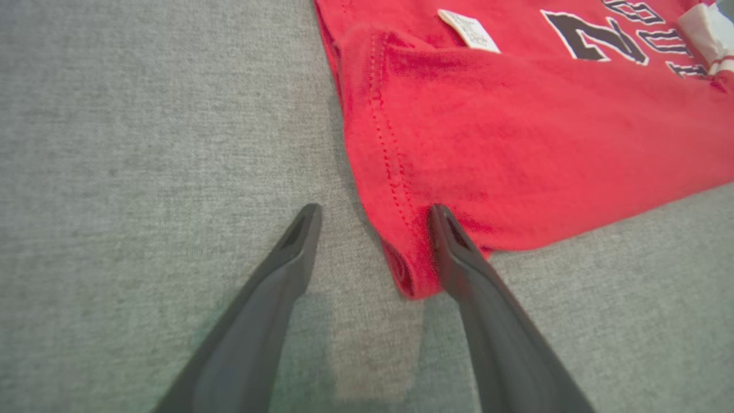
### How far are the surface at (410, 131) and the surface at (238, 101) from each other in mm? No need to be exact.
61 mm

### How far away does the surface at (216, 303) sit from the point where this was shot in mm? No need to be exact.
77 mm

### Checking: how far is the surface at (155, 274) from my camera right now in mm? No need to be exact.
76 mm

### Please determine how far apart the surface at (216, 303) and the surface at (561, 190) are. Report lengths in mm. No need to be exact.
130 mm

